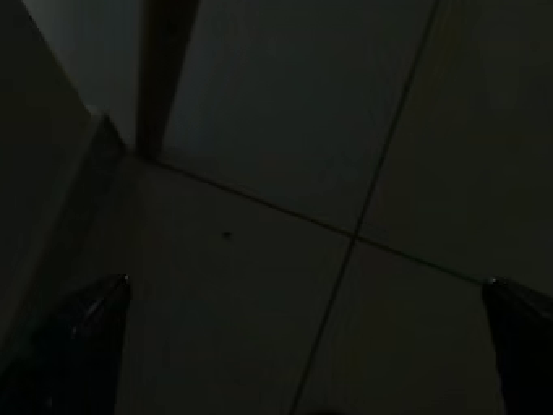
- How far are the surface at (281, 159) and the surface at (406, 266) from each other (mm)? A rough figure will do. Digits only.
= 178
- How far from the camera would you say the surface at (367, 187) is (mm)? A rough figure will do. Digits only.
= 716
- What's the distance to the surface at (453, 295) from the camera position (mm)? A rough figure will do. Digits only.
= 692
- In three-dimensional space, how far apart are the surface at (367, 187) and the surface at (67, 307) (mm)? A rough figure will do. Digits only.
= 633
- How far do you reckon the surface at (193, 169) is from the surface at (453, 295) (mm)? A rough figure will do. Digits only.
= 311
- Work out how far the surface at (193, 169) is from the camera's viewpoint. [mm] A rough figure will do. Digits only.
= 715
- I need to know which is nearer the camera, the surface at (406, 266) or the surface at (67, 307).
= surface at (67, 307)
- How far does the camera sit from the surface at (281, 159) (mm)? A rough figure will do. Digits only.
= 720
